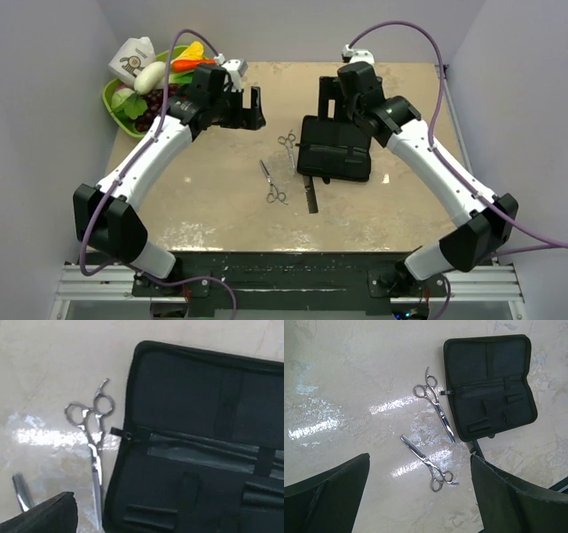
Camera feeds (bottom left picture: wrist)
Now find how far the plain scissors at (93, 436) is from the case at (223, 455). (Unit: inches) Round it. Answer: 6
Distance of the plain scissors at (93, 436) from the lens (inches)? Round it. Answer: 17
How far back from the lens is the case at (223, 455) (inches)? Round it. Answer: 15
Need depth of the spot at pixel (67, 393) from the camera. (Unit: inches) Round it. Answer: 17
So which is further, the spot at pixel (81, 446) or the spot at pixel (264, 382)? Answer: spot at pixel (81, 446)
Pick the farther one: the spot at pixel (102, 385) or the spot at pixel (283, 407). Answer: spot at pixel (102, 385)
